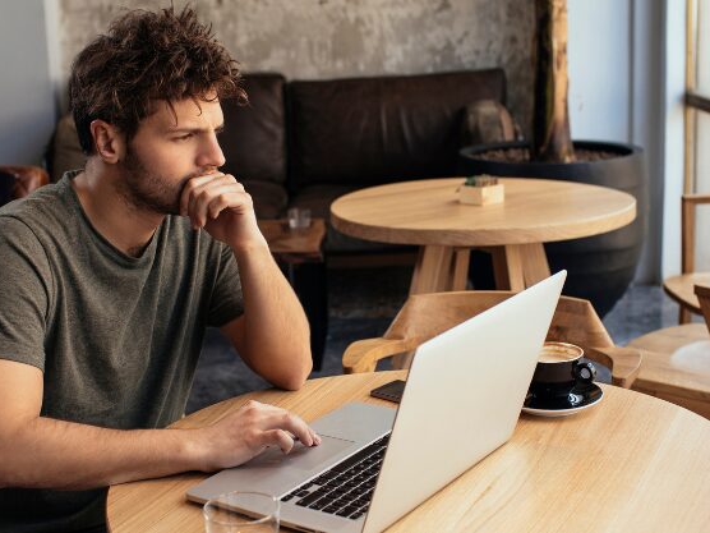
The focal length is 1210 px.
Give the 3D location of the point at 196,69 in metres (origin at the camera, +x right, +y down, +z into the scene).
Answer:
(-0.22, -0.28, 1.71)

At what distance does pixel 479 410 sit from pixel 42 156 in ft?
16.5

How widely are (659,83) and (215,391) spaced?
242 cm

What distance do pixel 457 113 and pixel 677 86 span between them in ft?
3.47

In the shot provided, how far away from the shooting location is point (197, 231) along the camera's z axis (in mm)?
1907

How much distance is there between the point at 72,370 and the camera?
1722mm

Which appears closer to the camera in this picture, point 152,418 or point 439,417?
point 439,417

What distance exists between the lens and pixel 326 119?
5.86 m

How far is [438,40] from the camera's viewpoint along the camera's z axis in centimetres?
617

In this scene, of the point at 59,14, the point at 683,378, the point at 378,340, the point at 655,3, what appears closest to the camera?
the point at 378,340

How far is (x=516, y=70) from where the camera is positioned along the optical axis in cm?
620

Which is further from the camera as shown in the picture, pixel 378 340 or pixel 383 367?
pixel 383 367

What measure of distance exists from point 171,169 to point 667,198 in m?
3.90

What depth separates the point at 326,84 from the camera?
19.5 ft

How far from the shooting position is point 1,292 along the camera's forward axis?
62.9 inches

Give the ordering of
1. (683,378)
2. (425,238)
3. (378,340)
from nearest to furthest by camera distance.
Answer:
1. (378,340)
2. (683,378)
3. (425,238)

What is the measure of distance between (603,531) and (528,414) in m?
0.36

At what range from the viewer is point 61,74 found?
20.4ft

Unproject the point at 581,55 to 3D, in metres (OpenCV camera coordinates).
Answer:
(0.99, -0.92, 5.30)

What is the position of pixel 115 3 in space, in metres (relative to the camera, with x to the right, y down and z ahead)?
(-1.22, -1.34, 6.16)

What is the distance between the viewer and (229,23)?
6.20 m

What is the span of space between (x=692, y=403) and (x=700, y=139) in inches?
105

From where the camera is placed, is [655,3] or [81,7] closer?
[655,3]
